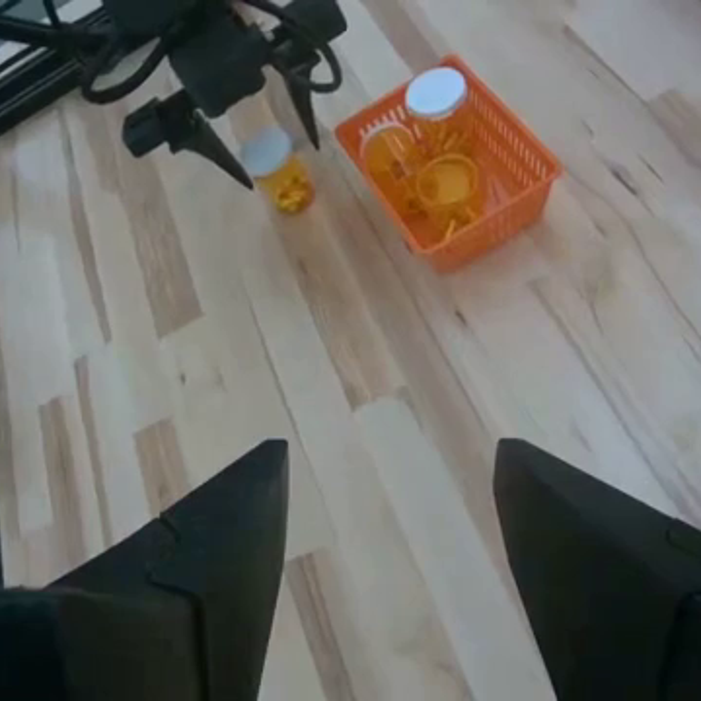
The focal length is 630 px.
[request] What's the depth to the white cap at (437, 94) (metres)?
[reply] 0.464 metres
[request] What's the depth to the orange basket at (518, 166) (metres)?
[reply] 0.473 metres
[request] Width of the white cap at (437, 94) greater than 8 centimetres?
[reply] No
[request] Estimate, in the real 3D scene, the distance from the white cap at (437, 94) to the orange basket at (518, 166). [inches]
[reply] 3.2 inches
